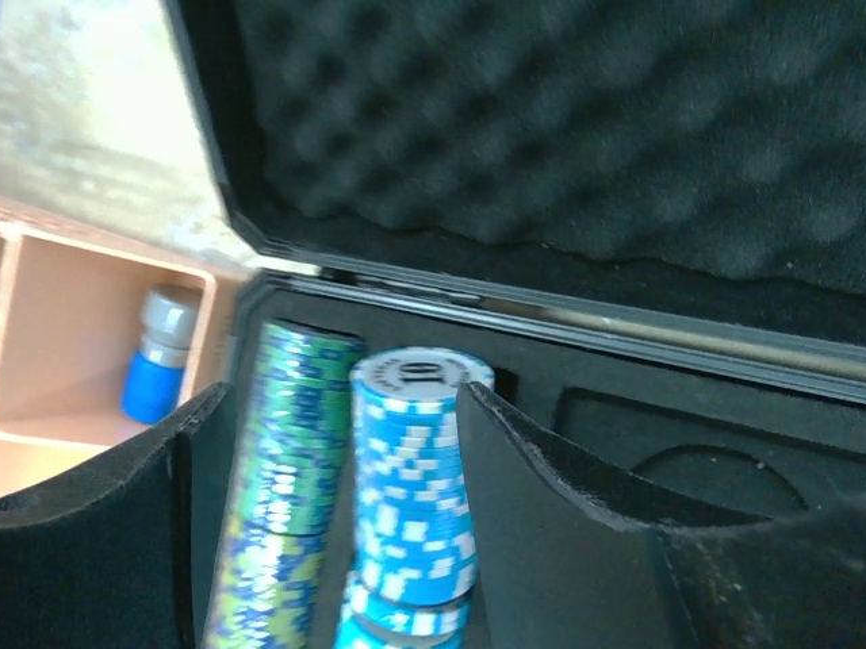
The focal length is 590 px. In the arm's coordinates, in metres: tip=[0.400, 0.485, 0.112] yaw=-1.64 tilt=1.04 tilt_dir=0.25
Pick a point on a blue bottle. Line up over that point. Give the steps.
Blue bottle: at (152, 392)
Where the gripper would land: (372, 392)
Error right in the picture ≈ -0.140 m
Error up in the picture ≈ -0.005 m
Picture right, in the arm's axes = (cos(yaw), sin(yaw)) = (cos(-1.64), sin(-1.64)) = (-0.069, -0.998)
Picture up, in the arm's axes = (-sin(yaw), cos(yaw)) = (0.998, -0.069)
Move = error right × picture right + error up × picture up = -0.140 × (-0.069, -0.998) + (-0.005) × (0.998, -0.069) = (0.005, 0.140) m
New position = tip + move = (0.400, 0.485) + (0.005, 0.140) = (0.405, 0.625) m
Distance to move = √(0.005² + 0.140²) = 0.140 m
Lined up to begin with (within 0.02 m)? 0.140 ≥ 0.02, so no
